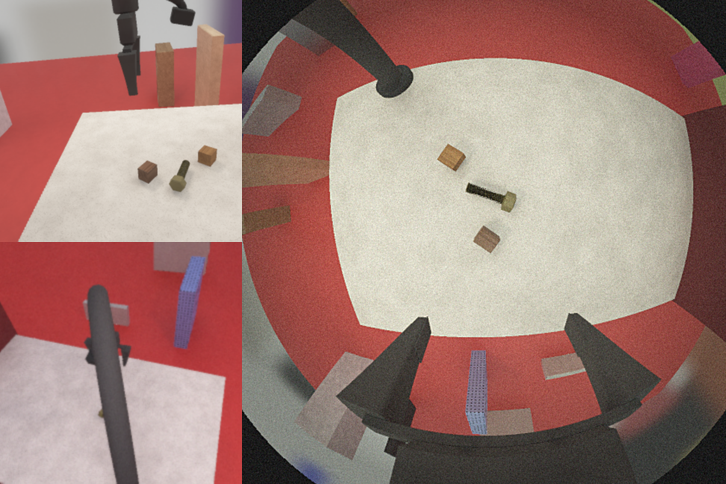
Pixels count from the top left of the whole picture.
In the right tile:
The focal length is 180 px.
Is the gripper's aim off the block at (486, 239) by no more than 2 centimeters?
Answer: yes
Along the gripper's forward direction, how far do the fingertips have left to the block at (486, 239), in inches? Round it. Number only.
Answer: 8
